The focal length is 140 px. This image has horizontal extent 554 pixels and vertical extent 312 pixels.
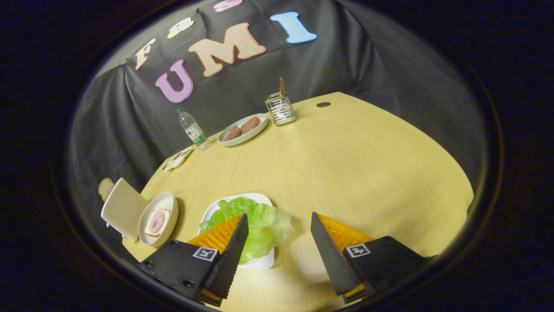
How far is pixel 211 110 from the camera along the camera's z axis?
29.88 inches

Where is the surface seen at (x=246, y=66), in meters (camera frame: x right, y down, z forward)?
(-0.188, -0.595, 0.590)

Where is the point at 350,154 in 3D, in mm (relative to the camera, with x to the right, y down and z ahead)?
(133, -17, 248)

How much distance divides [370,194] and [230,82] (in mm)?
852

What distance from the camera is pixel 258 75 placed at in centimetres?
63.2

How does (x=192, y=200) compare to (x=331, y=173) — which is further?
(x=192, y=200)

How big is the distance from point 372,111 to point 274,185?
1.230 feet

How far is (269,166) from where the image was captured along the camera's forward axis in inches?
12.30

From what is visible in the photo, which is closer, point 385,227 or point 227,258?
point 227,258

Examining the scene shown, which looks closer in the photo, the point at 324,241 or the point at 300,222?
the point at 324,241

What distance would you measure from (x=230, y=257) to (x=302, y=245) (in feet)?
0.357

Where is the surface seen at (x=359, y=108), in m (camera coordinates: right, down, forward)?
(0.253, -0.198, 0.381)

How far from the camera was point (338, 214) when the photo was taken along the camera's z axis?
0.548ft

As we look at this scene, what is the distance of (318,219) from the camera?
125 millimetres

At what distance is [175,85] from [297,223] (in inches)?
42.54

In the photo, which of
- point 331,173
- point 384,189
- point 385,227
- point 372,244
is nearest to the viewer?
point 372,244

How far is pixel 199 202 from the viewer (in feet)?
0.968

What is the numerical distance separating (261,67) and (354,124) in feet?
2.039

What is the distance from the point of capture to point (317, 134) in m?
0.347

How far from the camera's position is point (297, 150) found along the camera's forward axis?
323 millimetres

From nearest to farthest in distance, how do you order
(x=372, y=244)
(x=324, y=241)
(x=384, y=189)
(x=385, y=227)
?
(x=372, y=244) < (x=324, y=241) < (x=385, y=227) < (x=384, y=189)

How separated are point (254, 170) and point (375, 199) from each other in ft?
0.831

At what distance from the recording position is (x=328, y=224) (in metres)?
0.114
